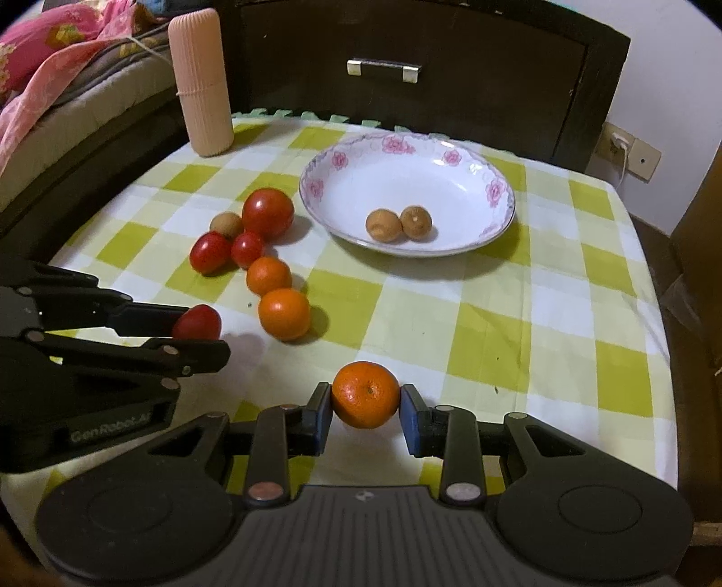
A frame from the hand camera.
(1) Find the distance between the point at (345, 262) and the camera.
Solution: 259 mm
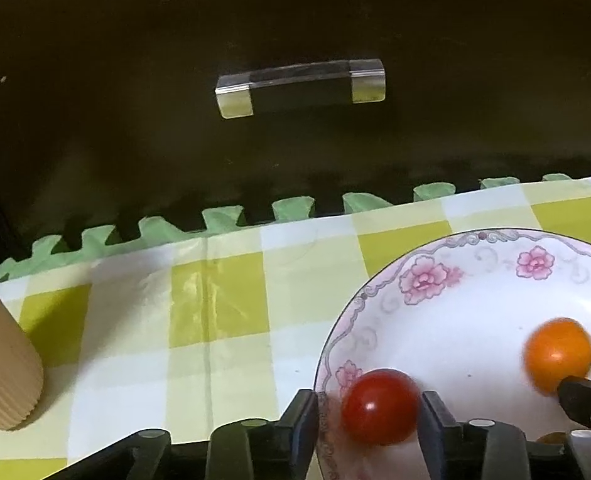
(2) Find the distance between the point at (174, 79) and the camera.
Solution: 253 mm
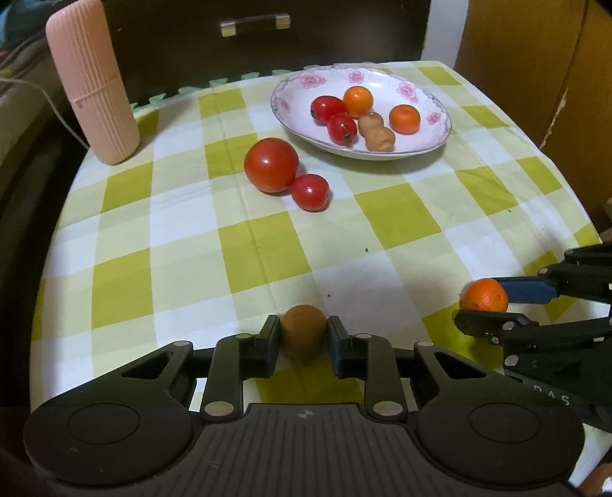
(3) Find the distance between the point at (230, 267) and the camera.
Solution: 193 mm
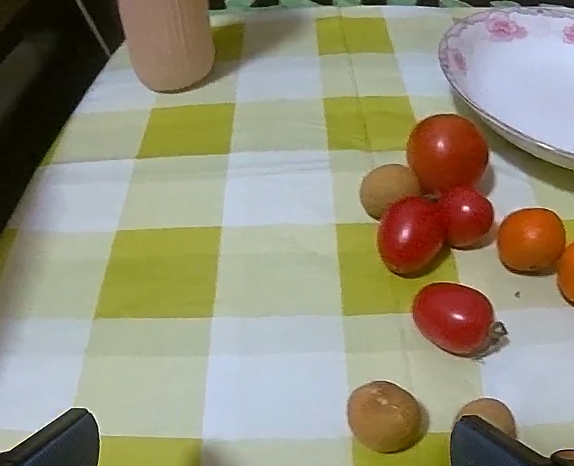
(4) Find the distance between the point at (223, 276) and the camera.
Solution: 261 mm
